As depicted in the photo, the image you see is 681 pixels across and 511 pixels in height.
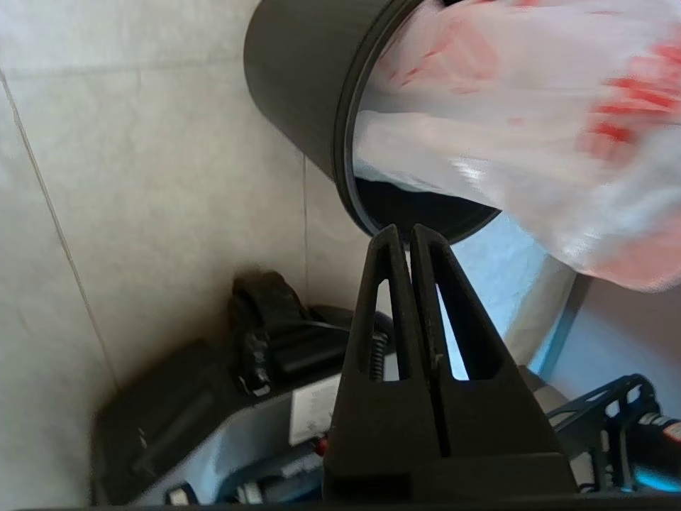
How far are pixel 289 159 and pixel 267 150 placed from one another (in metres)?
0.03

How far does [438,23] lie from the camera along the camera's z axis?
29.7 centimetres

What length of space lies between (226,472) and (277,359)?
0.12 metres

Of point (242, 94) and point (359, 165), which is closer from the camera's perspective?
point (359, 165)

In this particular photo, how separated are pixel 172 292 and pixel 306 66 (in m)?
0.37

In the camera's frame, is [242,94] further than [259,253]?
No

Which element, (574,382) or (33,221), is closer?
(33,221)

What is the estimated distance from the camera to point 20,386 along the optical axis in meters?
0.58

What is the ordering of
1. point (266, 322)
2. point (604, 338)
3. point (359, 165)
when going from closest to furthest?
point (359, 165) → point (266, 322) → point (604, 338)

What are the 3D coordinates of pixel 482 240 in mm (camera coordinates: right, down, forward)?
(283, -31, 910)

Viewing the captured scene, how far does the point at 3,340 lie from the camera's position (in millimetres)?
543

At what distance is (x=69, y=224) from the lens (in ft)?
1.70

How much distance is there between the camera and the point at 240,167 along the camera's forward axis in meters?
0.58

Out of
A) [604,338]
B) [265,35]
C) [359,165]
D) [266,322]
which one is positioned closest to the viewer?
[359,165]

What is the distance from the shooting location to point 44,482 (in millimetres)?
664

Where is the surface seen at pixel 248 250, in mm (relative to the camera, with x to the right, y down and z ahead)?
(-127, -8, 647)

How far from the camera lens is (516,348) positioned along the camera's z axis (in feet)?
4.01

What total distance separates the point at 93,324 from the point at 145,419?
156 mm

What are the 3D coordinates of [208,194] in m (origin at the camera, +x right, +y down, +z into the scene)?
(-0.162, -0.075, 0.580)

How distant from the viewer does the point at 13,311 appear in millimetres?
533

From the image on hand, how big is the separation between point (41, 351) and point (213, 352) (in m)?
0.22

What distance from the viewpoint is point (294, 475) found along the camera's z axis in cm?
55.0

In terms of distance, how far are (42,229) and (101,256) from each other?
6.5cm
